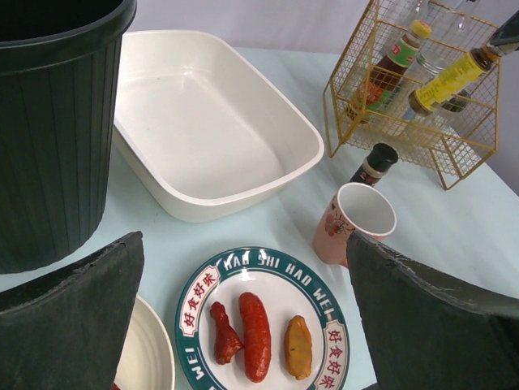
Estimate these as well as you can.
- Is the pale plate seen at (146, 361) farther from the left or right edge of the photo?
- right
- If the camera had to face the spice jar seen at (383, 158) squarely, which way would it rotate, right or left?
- right
